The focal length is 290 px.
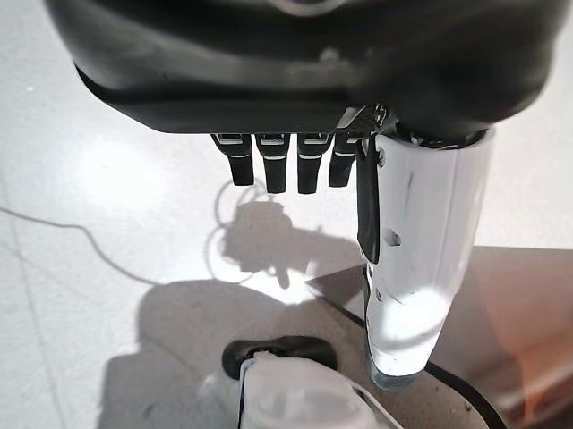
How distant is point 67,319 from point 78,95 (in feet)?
1.194

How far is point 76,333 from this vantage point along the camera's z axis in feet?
1.348

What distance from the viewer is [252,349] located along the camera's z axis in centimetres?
43.3

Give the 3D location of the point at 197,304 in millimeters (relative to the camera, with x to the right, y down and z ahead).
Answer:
(-147, 143, 442)

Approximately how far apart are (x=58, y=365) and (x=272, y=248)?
0.338 meters

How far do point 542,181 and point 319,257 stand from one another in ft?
1.595

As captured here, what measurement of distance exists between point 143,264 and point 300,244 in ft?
0.805

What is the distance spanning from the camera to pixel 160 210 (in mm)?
466

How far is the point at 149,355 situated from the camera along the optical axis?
41.8 cm

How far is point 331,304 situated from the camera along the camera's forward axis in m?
0.468

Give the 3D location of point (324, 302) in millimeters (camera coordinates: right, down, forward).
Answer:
(50, 148, 467)

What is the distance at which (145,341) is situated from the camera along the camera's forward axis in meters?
0.421

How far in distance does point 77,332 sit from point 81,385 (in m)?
0.072

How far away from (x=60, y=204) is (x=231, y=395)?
1.276 feet

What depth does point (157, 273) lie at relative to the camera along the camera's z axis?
1.457 ft

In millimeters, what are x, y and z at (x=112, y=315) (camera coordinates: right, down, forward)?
(-265, 153, 423)

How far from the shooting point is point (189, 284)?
1.467 feet

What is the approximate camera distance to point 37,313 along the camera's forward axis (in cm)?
40.9
